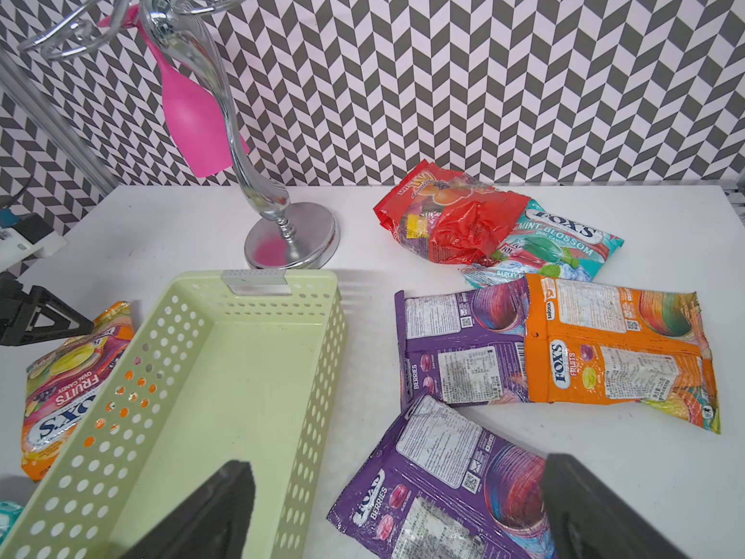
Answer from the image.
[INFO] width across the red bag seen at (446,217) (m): 0.17
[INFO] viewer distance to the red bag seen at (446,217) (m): 0.41
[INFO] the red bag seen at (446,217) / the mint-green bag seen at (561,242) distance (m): 0.15
